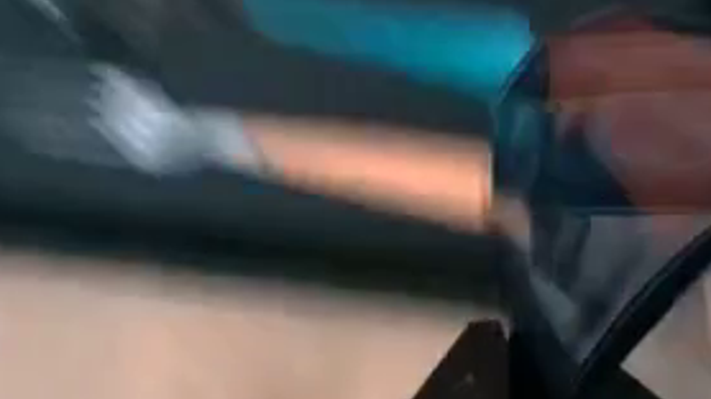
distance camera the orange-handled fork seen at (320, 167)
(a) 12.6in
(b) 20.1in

a

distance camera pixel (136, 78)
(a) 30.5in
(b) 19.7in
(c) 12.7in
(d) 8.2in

c

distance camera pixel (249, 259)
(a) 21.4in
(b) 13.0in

b

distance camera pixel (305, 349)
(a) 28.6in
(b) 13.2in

b

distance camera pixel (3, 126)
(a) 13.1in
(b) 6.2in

a

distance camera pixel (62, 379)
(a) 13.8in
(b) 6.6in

a

